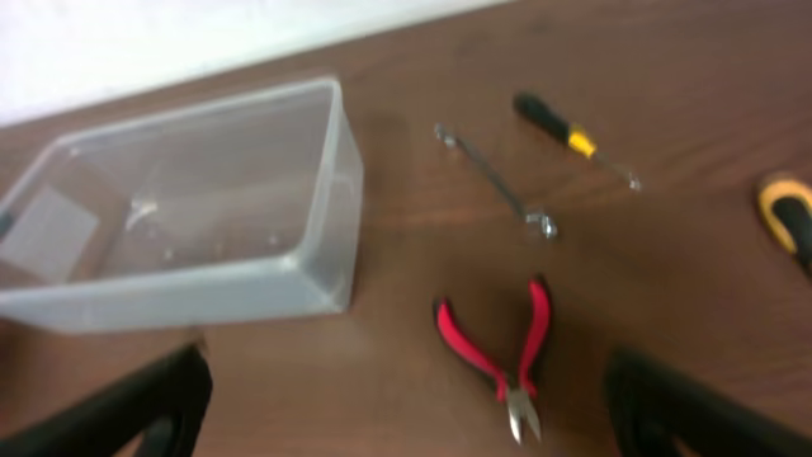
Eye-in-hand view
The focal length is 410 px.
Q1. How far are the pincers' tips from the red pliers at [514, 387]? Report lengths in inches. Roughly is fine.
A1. I estimate 8 in.

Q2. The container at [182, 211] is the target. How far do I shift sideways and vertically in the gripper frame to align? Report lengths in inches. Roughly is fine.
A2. The gripper should go 10 in left and 4 in down.

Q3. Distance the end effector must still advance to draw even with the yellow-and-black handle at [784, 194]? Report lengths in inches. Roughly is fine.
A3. 7 in more.

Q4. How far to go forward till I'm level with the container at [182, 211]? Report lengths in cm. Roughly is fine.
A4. Approximately 34 cm.

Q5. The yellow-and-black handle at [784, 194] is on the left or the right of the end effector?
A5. Confirmed: right.

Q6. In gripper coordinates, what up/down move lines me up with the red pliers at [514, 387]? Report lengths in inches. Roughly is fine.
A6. Move the gripper 5 in down.

